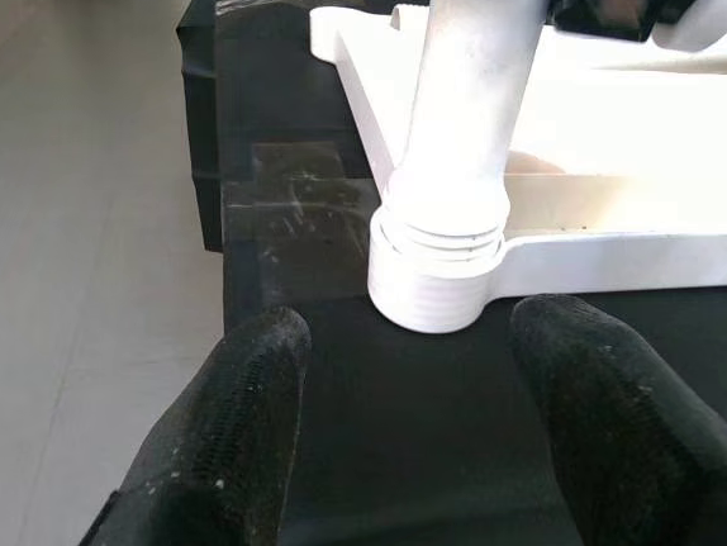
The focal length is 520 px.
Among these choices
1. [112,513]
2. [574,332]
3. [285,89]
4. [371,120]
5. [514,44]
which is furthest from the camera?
[285,89]

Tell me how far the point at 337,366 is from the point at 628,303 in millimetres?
136

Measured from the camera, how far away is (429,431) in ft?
0.617

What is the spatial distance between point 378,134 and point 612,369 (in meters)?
0.227

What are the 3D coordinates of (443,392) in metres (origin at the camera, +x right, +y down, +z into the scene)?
(0.031, 0.046, 0.199)

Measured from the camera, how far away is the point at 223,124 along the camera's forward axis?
34.4 centimetres

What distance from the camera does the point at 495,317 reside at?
9.03 inches

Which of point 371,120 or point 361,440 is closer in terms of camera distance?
point 361,440

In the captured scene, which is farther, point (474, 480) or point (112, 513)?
point (474, 480)

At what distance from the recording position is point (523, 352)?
0.095 metres

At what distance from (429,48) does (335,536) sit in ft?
0.516

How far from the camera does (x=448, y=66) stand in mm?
155

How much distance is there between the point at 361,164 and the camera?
1.054 ft

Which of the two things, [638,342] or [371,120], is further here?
[371,120]

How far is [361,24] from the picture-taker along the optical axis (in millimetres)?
398

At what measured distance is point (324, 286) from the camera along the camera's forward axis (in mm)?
236

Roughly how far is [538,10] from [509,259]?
3.74 inches

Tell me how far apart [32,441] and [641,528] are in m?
1.105

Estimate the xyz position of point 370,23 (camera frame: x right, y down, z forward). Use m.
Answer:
(0.006, -0.200, 0.404)

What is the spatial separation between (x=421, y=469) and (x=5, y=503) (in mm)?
956

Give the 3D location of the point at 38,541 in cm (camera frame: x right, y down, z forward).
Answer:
(-50.8, 42.0, 81.8)

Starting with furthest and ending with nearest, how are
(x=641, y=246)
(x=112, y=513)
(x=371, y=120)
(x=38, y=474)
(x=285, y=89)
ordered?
(x=38, y=474) > (x=285, y=89) > (x=371, y=120) > (x=641, y=246) > (x=112, y=513)

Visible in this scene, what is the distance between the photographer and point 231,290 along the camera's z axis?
0.758 feet
